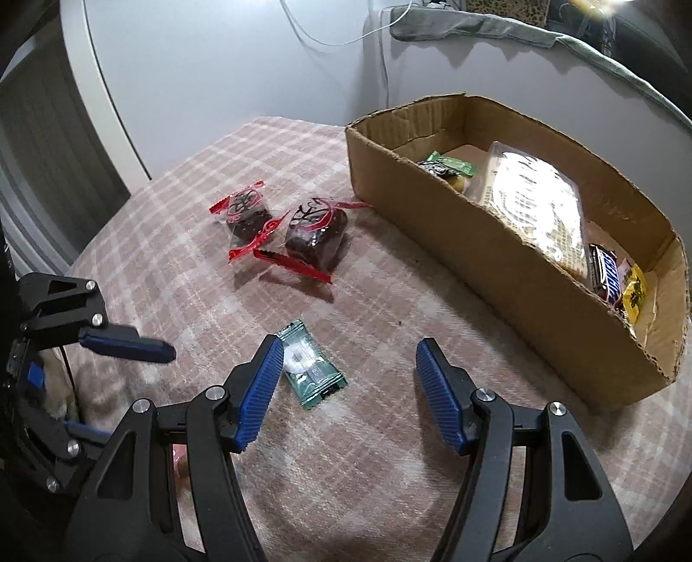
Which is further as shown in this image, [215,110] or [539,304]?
[215,110]

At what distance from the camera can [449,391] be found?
79 mm

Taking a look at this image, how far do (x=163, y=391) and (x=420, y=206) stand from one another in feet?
0.644

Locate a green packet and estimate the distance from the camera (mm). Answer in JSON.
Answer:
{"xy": [309, 369], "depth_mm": 131}

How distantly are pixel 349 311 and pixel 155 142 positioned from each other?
0.407m

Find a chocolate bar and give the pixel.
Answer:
(605,272)

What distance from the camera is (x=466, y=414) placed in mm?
68

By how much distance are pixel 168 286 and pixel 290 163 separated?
0.582ft

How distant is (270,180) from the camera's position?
253 mm

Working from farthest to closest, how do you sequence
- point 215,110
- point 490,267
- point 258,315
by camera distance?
point 215,110 > point 258,315 > point 490,267

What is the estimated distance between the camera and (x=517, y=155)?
158mm

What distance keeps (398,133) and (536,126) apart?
13.8 centimetres

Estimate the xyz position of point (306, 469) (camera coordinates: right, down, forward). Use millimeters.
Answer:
(-20, 94, 102)

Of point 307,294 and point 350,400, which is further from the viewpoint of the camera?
point 307,294

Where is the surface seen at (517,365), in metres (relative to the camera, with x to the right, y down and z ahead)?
(0.095, 0.051, 0.121)

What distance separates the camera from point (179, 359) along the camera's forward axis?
141 millimetres

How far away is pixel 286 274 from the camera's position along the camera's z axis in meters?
0.178

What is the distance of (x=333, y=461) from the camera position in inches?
4.09

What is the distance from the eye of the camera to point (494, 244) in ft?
0.361

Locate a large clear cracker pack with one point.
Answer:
[536, 207]

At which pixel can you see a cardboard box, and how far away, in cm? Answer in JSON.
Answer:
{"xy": [497, 276], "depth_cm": 12.2}
